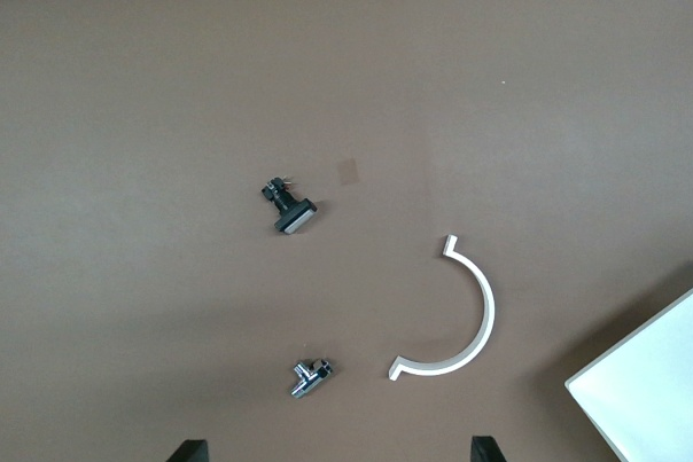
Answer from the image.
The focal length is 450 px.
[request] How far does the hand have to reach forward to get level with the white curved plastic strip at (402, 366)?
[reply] 15.3 inches.
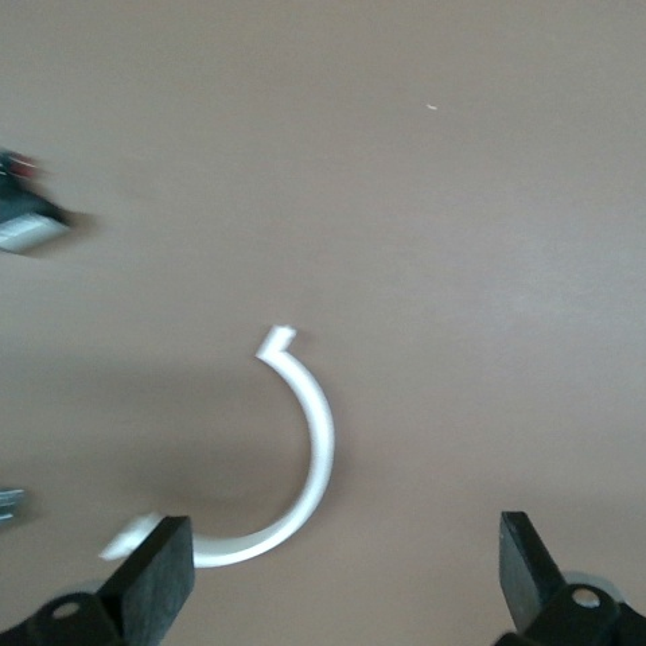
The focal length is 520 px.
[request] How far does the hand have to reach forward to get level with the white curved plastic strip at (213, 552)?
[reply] 7.6 inches.
